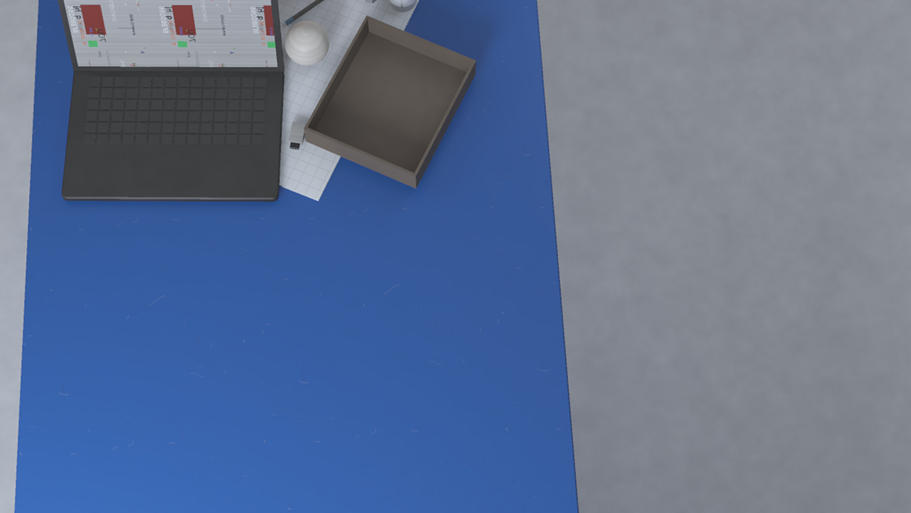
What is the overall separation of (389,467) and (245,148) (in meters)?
0.52

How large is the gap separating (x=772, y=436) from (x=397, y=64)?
1.18 meters

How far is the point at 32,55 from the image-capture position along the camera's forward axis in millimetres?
3488

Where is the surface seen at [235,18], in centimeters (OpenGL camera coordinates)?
(-31.9, 34.4, -238.8)

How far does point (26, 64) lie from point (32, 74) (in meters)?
0.03

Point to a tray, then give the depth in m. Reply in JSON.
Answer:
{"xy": [390, 101], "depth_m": 2.456}

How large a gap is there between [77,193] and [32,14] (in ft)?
4.15

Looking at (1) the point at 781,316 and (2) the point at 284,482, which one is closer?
(2) the point at 284,482

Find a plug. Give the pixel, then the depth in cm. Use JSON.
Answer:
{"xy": [297, 135], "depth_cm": 242.9}

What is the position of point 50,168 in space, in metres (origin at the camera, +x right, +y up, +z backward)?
(-0.595, 0.129, -2.420)

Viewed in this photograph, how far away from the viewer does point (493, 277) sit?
2.36 meters

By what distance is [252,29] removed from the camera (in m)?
2.40

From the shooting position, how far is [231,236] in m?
2.38

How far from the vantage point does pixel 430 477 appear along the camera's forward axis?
2.25 m

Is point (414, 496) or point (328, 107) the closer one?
point (414, 496)

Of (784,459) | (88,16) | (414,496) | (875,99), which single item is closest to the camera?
(414,496)

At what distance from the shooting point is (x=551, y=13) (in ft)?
11.58

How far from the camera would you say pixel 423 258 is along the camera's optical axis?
2.37 meters

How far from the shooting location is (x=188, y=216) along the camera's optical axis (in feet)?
7.85
